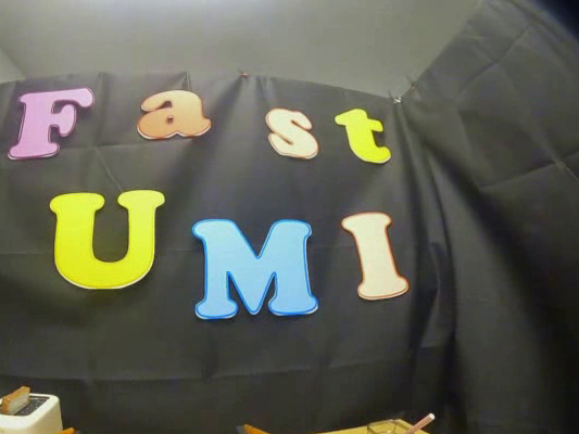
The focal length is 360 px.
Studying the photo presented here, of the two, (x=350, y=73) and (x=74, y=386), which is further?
(x=350, y=73)

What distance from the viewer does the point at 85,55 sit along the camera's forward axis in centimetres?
171.5

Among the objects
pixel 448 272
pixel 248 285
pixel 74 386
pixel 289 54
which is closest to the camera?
pixel 74 386

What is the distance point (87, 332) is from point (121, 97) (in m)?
0.886

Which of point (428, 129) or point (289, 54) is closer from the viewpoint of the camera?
point (428, 129)

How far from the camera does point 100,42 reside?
173.4 cm

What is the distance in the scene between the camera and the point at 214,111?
1143mm

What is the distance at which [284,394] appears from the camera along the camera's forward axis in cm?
82.9

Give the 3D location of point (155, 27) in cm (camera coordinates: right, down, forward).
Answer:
(-63.1, -137.1, 178.4)

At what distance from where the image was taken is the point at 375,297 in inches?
40.61

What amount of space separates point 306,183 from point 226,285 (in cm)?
45.0

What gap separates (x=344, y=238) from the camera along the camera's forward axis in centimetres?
107.9

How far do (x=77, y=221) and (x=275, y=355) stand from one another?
674mm

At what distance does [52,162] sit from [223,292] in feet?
2.205

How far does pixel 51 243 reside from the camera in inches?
30.75

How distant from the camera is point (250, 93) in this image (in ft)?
4.031

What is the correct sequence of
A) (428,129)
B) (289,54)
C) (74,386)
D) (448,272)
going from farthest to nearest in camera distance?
(289,54), (428,129), (448,272), (74,386)

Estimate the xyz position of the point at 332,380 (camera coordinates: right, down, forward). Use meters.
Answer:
(0.150, 0.494, 0.890)

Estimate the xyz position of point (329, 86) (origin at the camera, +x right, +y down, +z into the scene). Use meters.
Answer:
(0.210, -0.618, 1.390)

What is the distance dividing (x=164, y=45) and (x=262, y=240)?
1.627m

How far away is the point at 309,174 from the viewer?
3.745 feet

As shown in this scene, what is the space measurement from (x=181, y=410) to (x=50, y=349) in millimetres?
386

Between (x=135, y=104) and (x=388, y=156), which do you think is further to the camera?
(x=388, y=156)
